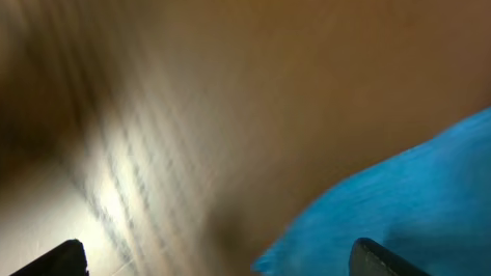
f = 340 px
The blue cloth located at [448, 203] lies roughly 10 centimetres from the fingertips.
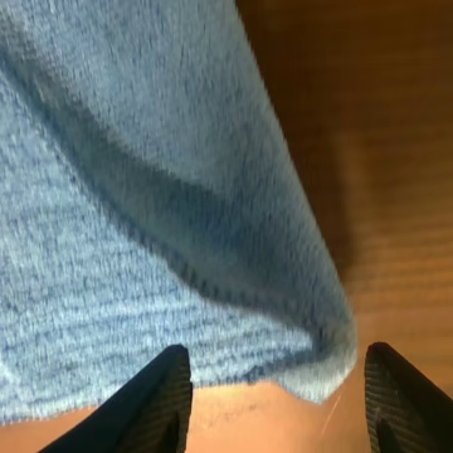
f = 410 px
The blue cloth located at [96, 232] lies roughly 6 centimetres from the fingertips.
